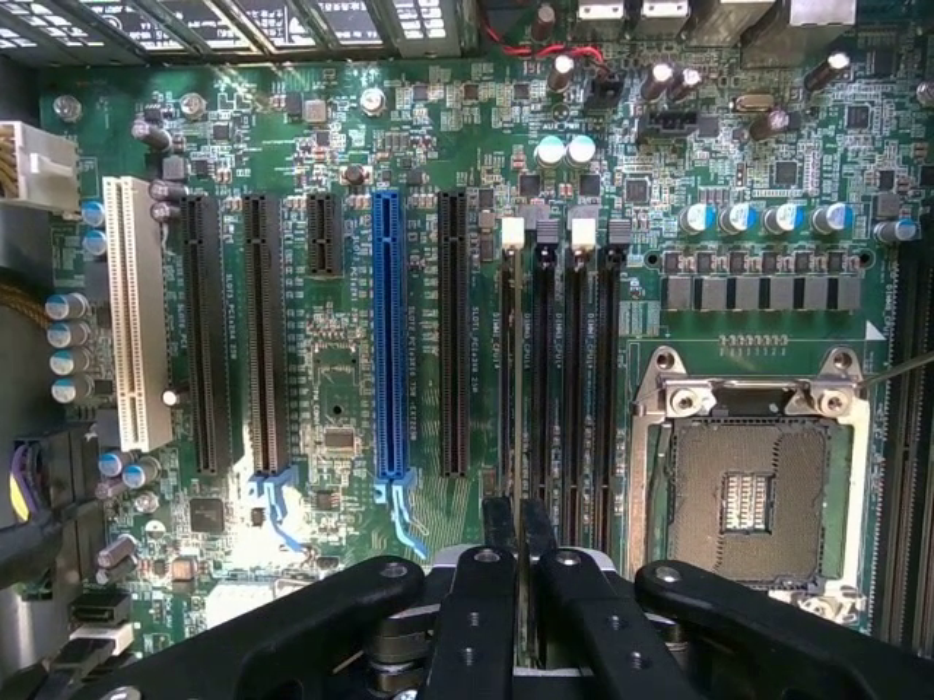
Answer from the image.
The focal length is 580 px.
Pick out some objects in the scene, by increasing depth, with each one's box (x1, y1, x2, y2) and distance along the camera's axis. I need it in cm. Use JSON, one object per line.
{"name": "red wire", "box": [483, 22, 606, 67], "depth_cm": 15.3}
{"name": "green motherboard", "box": [42, 26, 934, 653], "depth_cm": 17.9}

